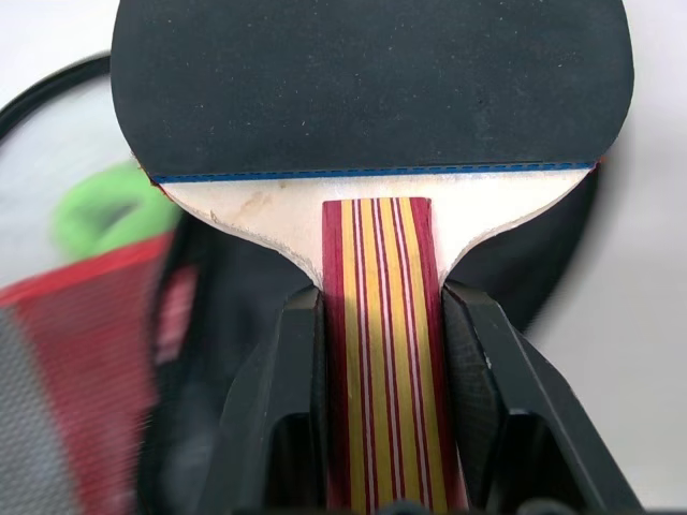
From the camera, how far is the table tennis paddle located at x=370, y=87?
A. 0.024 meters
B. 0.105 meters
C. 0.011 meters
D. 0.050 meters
B. 0.105 meters
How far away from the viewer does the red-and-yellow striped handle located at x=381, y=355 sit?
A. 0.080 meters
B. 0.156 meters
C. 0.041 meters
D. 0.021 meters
A. 0.080 meters
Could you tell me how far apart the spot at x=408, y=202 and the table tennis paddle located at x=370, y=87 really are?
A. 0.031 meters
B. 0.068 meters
A. 0.031 meters
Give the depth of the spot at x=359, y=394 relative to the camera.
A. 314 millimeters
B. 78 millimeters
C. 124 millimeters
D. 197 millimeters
B. 78 millimeters
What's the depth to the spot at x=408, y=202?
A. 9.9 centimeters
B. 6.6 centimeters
A. 9.9 centimeters
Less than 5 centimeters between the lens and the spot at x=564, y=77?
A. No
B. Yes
A. No
